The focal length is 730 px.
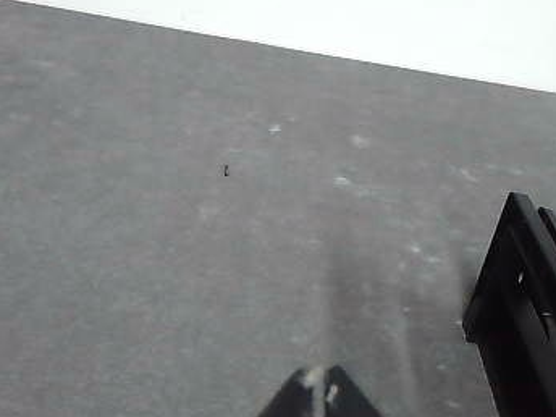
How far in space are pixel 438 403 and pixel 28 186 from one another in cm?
25.9

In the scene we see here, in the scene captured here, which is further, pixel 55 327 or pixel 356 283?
pixel 356 283

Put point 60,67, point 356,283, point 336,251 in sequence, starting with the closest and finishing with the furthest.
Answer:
1. point 356,283
2. point 336,251
3. point 60,67

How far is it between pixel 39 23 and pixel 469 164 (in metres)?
0.408

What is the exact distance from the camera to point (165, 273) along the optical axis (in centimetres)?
37.4

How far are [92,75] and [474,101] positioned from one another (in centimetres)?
34.5

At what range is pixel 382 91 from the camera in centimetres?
66.9

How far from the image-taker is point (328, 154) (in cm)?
53.0

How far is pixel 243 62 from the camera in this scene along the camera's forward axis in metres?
0.677

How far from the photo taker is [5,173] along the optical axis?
439 millimetres

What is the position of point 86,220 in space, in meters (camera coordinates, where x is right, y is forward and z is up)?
(-0.104, 0.407, -0.007)

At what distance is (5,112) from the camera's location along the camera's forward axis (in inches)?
20.06

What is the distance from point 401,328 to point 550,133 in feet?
1.159

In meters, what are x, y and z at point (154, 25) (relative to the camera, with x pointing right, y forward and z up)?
(-0.120, 0.726, 0.179)

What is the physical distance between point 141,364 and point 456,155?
333 mm

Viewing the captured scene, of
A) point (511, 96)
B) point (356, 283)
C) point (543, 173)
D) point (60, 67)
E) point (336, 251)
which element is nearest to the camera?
point (356, 283)

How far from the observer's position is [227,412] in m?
0.297

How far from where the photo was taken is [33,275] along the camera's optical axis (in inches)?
14.10

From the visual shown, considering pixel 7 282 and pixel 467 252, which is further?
pixel 467 252

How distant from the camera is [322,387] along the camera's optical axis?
11.7 cm

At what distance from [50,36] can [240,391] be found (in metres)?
0.456

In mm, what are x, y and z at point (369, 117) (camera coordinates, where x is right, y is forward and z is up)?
(76, 607, 76)

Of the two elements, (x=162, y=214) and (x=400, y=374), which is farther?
(x=162, y=214)
